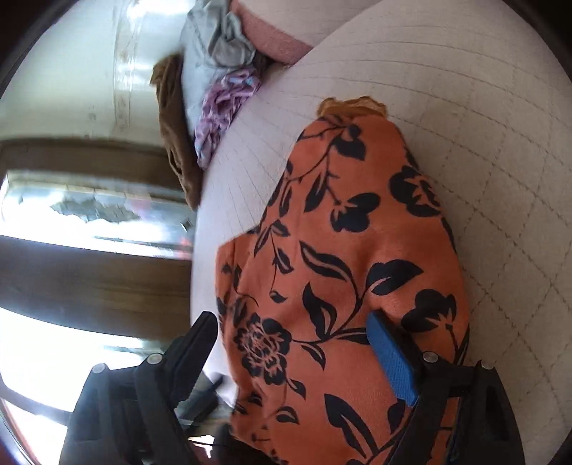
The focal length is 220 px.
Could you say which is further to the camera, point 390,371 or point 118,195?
point 118,195

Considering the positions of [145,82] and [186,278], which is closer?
[145,82]

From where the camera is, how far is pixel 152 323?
0.811 metres

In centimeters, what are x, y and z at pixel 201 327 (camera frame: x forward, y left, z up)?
(8.9, 4.0, -3.7)

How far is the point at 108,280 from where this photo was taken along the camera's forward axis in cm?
69.1

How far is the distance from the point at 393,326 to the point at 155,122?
3.514 ft

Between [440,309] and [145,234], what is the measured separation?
101.6 centimetres

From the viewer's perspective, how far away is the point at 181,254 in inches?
35.86

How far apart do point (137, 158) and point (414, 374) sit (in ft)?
3.523

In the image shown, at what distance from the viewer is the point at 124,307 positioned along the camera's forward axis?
736mm

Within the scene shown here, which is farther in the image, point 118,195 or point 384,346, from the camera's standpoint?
point 118,195

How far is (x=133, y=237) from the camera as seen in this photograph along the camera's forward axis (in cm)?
78.2

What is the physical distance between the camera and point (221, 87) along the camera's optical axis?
0.388 m

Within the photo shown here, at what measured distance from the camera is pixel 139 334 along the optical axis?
2.545 feet

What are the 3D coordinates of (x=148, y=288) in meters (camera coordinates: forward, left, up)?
(0.803, 0.611, -0.189)

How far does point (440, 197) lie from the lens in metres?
0.130

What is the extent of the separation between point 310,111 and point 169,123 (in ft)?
1.624
